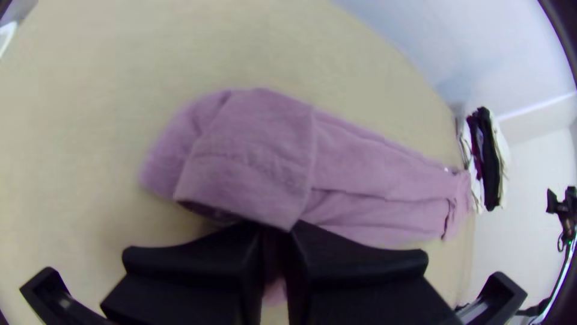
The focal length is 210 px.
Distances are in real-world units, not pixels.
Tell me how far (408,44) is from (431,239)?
0.44m

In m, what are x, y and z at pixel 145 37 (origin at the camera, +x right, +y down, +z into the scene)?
(-0.091, -0.092, 0.105)

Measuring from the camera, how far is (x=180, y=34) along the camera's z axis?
117 millimetres

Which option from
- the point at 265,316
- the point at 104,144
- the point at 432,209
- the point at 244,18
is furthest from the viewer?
the point at 432,209

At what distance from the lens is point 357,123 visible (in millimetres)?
183

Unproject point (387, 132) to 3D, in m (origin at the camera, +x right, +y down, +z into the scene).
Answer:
(0.128, -0.038, 0.208)

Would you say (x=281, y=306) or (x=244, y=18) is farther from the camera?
(x=244, y=18)

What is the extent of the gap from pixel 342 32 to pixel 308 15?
0.05 metres

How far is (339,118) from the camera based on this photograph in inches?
6.63

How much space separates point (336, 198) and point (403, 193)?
10.6cm

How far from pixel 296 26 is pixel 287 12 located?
0.02 meters

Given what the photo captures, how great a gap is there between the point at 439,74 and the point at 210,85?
0.67 metres

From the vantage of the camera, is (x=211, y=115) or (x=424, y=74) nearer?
(x=211, y=115)

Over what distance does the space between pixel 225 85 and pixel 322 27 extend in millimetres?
153

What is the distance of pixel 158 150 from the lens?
0.10 metres

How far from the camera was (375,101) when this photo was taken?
209 mm

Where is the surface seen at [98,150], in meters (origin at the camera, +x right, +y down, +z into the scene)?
(-0.097, -0.009, 0.084)

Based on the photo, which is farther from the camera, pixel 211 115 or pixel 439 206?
pixel 439 206

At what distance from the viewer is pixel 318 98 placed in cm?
16.4

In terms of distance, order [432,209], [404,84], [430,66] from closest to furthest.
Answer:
[432,209]
[404,84]
[430,66]

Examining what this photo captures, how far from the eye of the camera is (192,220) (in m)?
0.10

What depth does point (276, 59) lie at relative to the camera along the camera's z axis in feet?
0.50

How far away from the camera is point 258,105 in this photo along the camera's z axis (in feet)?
0.37
